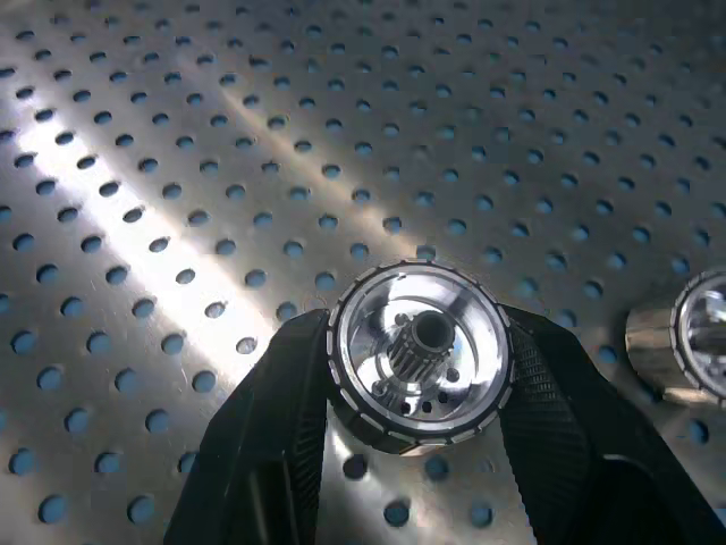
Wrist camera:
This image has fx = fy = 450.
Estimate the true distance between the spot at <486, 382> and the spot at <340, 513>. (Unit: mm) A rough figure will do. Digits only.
69

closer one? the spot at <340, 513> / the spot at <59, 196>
spot at <340, 513>

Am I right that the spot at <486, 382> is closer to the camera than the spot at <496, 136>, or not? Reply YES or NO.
YES.

